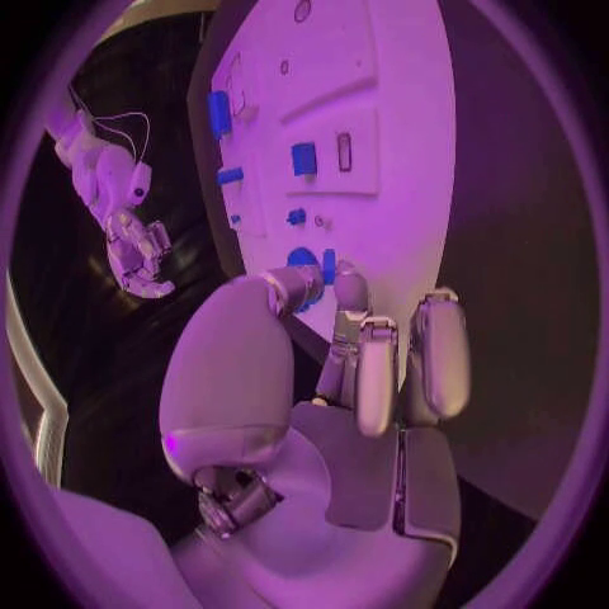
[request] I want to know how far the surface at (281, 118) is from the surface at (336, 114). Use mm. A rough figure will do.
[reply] 71
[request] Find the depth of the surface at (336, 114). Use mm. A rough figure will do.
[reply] 101
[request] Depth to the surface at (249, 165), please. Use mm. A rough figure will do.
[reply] 216
